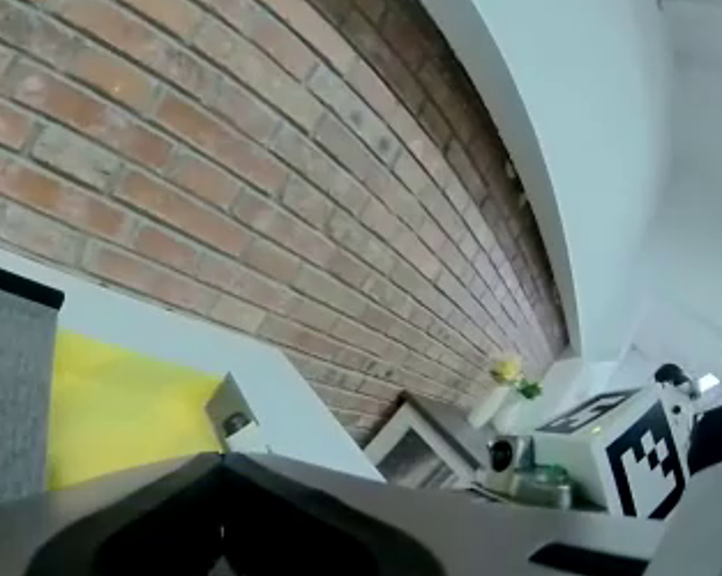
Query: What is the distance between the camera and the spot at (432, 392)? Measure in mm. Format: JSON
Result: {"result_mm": 1340}
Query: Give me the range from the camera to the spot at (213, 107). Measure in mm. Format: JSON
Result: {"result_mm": 420}
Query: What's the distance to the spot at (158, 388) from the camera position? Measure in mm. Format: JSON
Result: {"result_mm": 294}
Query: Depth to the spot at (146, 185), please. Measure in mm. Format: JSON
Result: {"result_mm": 399}
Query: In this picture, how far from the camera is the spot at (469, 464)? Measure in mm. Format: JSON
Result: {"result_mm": 983}
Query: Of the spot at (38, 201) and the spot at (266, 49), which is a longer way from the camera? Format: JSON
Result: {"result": "spot at (266, 49)"}
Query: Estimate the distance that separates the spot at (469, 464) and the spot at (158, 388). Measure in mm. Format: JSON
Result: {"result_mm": 943}
